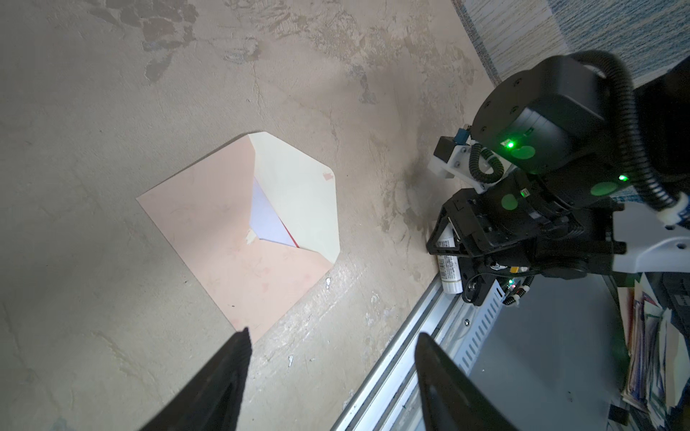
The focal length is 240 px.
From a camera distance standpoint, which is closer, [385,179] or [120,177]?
[120,177]

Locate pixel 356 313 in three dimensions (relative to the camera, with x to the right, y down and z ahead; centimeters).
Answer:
(3.0, 11.5, 28.3)

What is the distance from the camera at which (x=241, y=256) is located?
23.5cm

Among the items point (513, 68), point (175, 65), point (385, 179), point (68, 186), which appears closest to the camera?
point (68, 186)

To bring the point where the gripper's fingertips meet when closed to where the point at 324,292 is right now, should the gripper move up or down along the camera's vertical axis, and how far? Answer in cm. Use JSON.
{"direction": "down", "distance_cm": 3.7}

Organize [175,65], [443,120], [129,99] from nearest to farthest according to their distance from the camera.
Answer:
[129,99], [175,65], [443,120]

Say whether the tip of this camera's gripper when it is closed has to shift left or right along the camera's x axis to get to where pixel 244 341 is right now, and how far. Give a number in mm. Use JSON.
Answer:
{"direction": "left", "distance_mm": 31}

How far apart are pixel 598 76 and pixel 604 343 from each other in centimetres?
65.5

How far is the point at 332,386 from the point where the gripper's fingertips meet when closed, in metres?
0.208

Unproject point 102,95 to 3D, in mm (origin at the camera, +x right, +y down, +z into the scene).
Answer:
(-195, -91, 207)

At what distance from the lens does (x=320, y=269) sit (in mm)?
269

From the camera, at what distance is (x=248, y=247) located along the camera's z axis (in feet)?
0.781

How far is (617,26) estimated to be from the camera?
389 mm

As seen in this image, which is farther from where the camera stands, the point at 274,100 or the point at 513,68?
the point at 513,68

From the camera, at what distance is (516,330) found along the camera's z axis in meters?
0.406

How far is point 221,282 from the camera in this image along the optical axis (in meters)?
0.225

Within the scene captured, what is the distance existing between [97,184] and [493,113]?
0.333 meters

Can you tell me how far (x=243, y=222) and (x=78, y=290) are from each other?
0.127 meters

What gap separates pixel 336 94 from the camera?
1.037ft

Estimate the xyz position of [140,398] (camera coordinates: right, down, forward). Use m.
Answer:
(-0.149, 0.140, 0.190)

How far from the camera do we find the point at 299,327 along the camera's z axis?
0.252 metres

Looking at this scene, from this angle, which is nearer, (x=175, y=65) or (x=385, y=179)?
(x=175, y=65)

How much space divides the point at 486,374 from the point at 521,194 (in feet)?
0.919

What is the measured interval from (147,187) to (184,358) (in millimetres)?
141

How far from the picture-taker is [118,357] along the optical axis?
0.617 ft

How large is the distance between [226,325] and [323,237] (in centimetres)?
12.5

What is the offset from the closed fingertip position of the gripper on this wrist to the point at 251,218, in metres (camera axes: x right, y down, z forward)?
(-0.080, -0.042, 0.149)
